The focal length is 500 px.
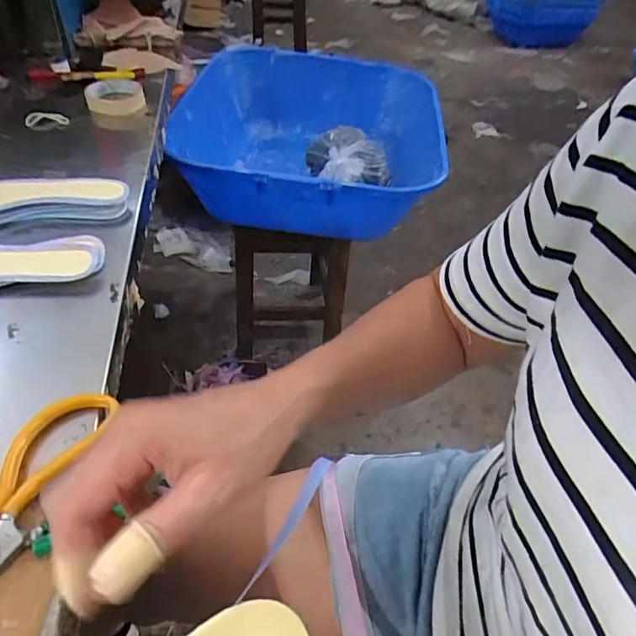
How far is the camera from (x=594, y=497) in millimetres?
195

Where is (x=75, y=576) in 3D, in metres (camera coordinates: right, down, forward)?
(-0.100, 0.107, 0.206)

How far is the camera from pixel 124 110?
2.269 ft

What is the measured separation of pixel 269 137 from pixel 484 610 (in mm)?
1035

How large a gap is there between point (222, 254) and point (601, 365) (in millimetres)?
1570

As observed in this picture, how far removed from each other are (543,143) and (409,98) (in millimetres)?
1435

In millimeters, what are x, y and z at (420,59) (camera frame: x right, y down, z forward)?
(424, -1072, 2070)

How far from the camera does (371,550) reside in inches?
17.34

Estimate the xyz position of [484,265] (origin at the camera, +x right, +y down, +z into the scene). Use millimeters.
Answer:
(110, -35, 331)

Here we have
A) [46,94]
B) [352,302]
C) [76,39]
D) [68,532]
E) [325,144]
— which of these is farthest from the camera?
[352,302]

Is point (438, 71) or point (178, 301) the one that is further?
point (438, 71)

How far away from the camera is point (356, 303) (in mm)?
1955

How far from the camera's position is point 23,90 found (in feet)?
2.368

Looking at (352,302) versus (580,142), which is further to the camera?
(352,302)

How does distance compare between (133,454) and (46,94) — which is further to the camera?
(46,94)

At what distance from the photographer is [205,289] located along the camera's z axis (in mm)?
1578

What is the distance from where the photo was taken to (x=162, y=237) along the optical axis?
162.3 centimetres

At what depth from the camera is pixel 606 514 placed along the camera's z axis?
0.622 ft

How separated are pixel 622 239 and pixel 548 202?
60mm

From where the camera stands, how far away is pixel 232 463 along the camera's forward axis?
0.227 m

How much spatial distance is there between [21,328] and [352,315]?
1.564 metres

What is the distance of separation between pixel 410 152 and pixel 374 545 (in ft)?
2.650

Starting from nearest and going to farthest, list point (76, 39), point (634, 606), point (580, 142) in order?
1. point (634, 606)
2. point (580, 142)
3. point (76, 39)
